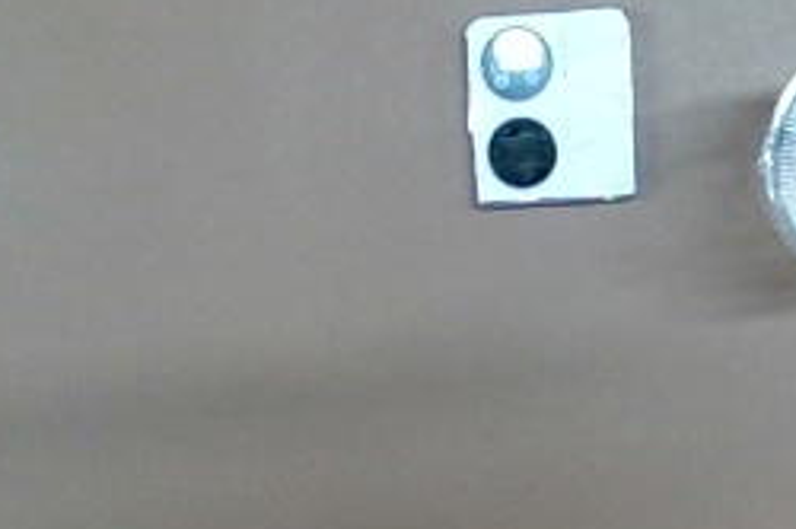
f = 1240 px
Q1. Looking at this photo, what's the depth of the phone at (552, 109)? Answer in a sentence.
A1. The phone at (552, 109) sits 22.4 inches from the camera.

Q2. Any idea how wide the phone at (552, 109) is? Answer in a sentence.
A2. The breadth of the phone at (552, 109) is about 3.0 inches.

